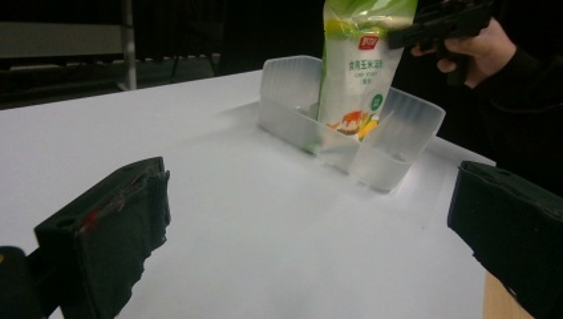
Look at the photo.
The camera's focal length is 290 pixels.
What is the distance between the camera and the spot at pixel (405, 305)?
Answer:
233mm
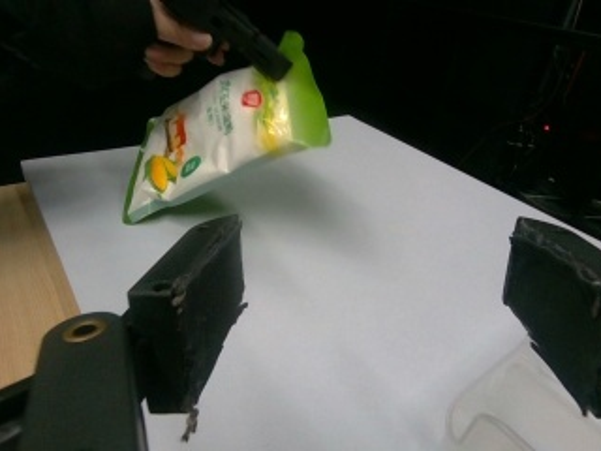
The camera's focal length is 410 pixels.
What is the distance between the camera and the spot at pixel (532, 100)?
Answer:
1835mm
